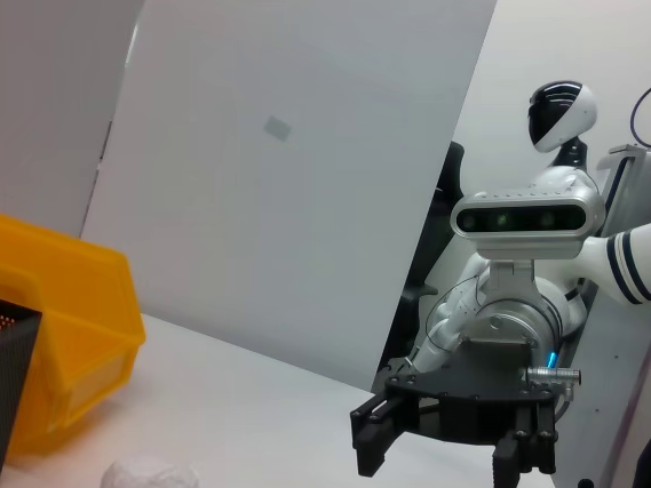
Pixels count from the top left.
Of point <633, 394> and point <611, 121>, the more distant from the viewpoint is point <611, 121>.
Along the camera's viewing axis, point <419, 47> is 0.80 m out.
Of point <612, 390> and point <325, 48>, the shallower in depth is point <325, 48>.
Point <473, 277> is more remote from the camera than point <417, 229> by 1.21 m.
The segment joining point <633, 394> and point <417, 229> has a length of 1.43 m.
The Euclidean distance from point <473, 277> to point <612, 390> measures 0.49 m.
